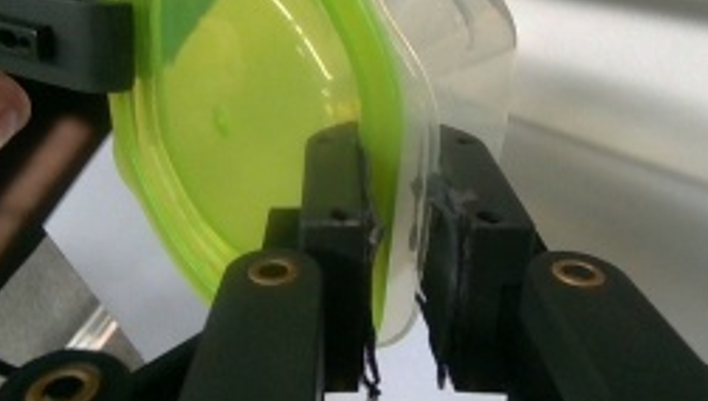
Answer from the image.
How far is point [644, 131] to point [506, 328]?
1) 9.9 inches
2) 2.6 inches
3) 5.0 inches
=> 1
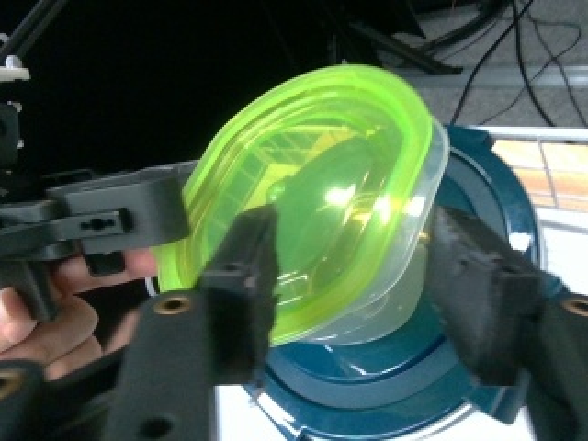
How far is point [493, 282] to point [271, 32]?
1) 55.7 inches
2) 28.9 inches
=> 1
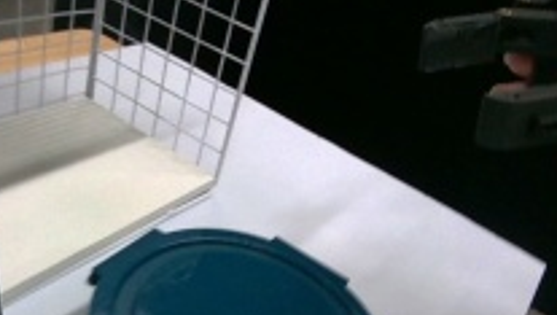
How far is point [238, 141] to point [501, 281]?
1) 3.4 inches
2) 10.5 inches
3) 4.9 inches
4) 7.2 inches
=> 2
